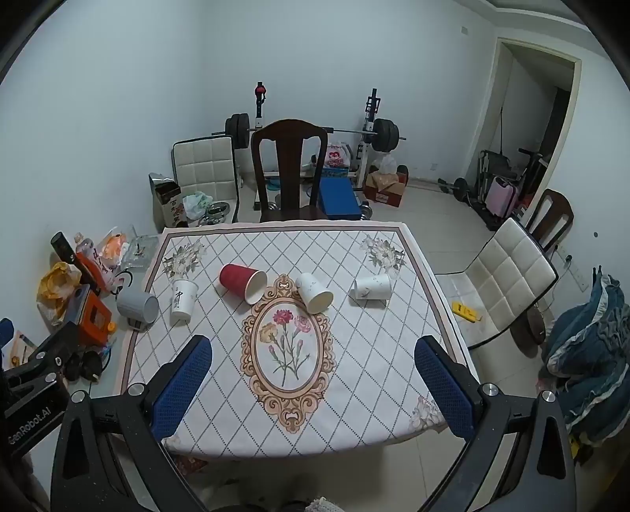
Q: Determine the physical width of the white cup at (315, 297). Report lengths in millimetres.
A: 61 millimetres
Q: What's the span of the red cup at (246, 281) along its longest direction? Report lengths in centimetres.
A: I'd guess 13 centimetres.
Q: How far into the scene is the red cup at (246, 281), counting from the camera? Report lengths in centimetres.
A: 57 centimetres from the camera.
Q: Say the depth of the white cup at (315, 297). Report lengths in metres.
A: Looks like 0.57 metres.
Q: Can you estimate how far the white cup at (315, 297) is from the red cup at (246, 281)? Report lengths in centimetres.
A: Somewhere around 17 centimetres.
